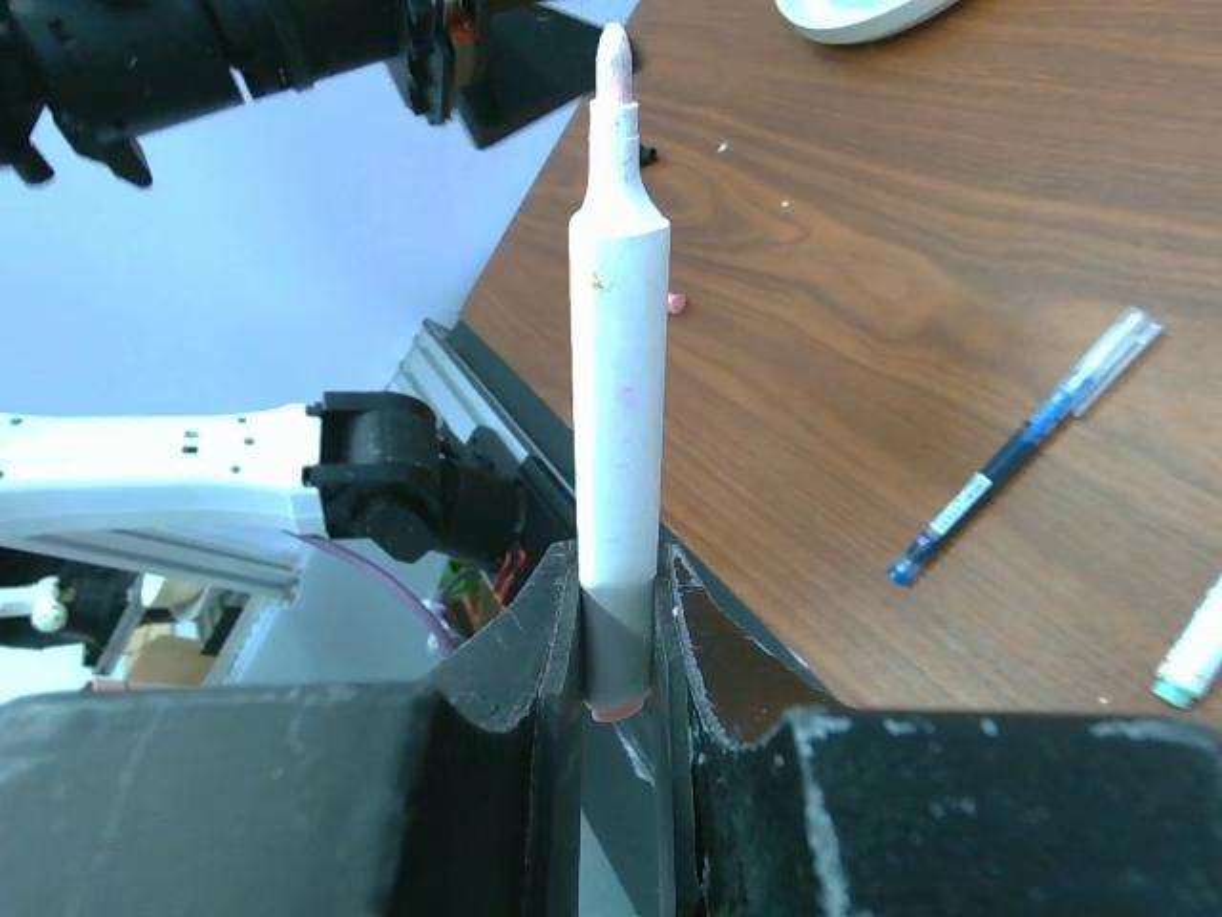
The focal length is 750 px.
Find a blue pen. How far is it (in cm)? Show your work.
Pixel: (1135, 329)
Edges: (896, 583), (1149, 315)
Apparent size = sqrt((1149 - 896)**2 + (583 - 315)**2) = 369 px
Actual size ~ 14.3 cm
Depth = focal length * actual size / apparent size = 750 * 14.3 / 369 = 29.1 cm
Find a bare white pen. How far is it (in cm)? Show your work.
Pixel: (617, 230)
Edges: (573, 373), (663, 373)
Apparent size = 663 - 573 = 90 px
Actual size ~ 1.2 cm
Depth = focal length * actual size / apparent size = 750 * 1.2 / 90 = 10.0 cm
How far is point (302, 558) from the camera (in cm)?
77.5
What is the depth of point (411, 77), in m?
0.272
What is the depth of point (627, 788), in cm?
39.2
